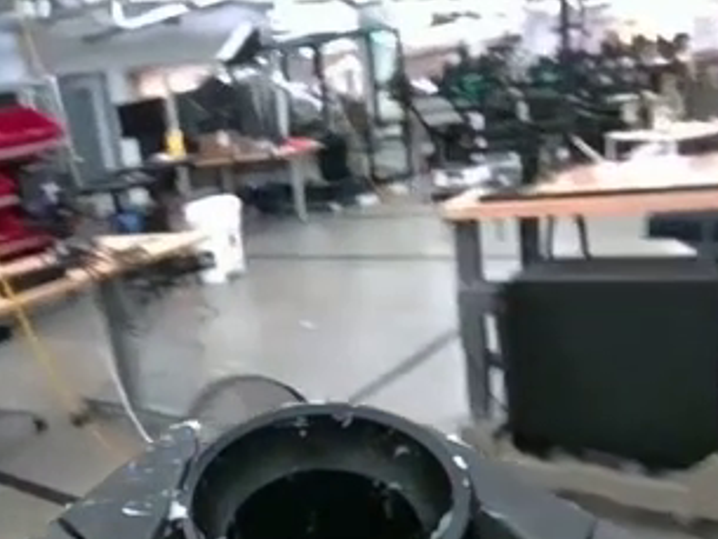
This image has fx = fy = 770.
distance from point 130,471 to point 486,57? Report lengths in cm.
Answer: 631.2 centimeters
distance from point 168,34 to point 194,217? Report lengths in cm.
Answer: 157.0 centimeters
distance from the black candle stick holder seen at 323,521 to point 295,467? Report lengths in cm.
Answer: 0.9 centimeters
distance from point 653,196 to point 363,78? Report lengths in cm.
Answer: 439.6 centimeters
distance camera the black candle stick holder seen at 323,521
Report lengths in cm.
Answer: 10.2 centimeters
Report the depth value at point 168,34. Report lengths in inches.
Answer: 234.7 inches
